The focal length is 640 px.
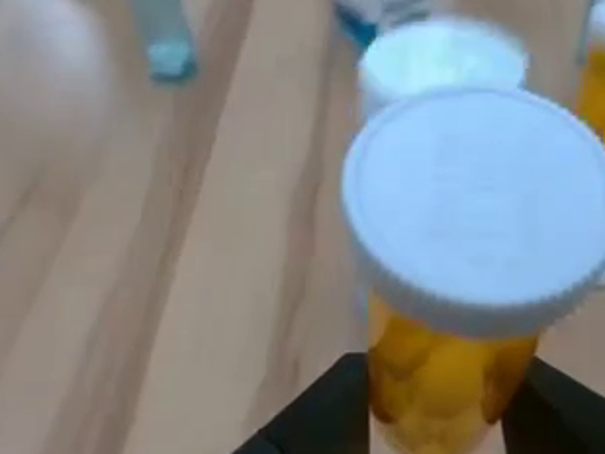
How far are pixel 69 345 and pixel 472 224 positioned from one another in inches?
6.95

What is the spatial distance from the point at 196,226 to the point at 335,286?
62 mm

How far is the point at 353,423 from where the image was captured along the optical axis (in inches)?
3.03

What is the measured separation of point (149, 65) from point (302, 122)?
0.084 metres

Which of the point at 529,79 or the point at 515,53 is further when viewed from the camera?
the point at 529,79

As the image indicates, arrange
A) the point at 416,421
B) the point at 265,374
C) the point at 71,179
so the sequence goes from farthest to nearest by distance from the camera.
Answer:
1. the point at 71,179
2. the point at 265,374
3. the point at 416,421

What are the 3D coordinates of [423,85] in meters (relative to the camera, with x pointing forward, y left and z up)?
(0.149, -0.029, 0.033)

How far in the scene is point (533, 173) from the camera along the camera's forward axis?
0.066m

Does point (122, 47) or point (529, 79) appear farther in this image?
point (122, 47)

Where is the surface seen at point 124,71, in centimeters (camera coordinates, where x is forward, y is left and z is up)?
(32.8, 8.6, 7.6)

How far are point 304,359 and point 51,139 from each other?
168 millimetres

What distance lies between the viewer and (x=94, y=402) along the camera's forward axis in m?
0.193

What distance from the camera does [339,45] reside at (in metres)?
0.323

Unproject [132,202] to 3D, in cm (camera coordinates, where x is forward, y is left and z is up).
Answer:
(25.7, 6.5, 0.9)

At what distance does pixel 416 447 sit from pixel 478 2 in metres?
0.297

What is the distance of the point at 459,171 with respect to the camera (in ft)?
0.218

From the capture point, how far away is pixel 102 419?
7.41 inches

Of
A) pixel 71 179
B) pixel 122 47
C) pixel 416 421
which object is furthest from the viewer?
pixel 122 47

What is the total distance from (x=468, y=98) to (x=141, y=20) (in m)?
0.255

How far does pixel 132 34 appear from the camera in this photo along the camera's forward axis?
1.165 ft

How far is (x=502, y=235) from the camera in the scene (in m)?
0.063

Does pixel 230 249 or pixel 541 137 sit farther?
pixel 230 249

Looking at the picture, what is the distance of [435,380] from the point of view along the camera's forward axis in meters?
0.078
